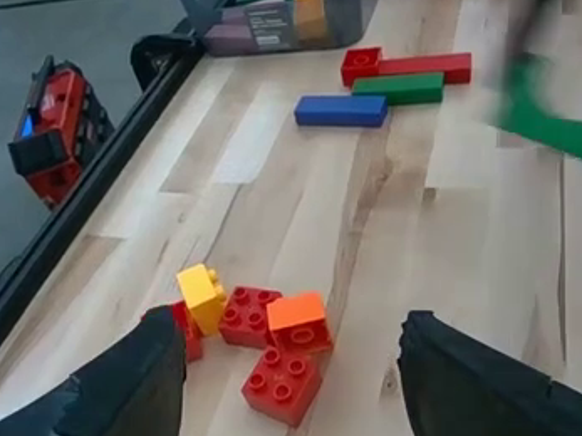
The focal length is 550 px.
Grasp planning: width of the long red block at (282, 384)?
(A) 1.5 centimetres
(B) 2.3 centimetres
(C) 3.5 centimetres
(C)

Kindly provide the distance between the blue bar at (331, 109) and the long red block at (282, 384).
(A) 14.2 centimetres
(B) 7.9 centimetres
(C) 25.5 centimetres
(C)

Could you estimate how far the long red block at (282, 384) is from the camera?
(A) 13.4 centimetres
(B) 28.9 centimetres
(B)

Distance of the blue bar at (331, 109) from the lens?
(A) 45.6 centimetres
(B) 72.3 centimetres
(A)

